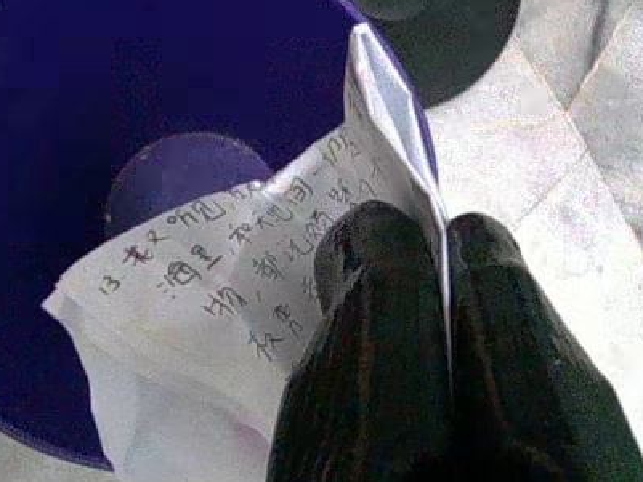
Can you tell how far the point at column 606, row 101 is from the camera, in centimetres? 70.0 centimetres
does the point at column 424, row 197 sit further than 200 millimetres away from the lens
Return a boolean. False
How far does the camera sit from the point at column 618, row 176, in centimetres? 70.3 centimetres
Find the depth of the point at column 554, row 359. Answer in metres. 0.063 metres
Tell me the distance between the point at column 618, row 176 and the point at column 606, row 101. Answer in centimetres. 8.5 centimetres
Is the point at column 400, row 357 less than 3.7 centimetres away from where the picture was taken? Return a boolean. False
